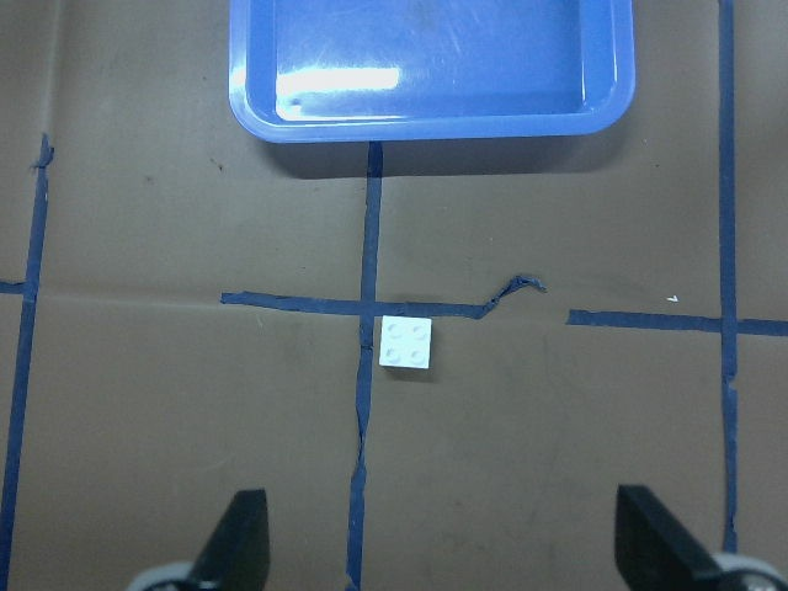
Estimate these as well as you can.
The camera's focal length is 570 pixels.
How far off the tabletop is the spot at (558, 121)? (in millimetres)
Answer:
34
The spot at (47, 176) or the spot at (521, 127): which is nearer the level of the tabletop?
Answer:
spot at (47, 176)
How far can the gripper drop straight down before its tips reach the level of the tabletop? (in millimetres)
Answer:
221
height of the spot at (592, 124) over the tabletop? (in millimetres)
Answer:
34
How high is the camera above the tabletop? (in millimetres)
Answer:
387
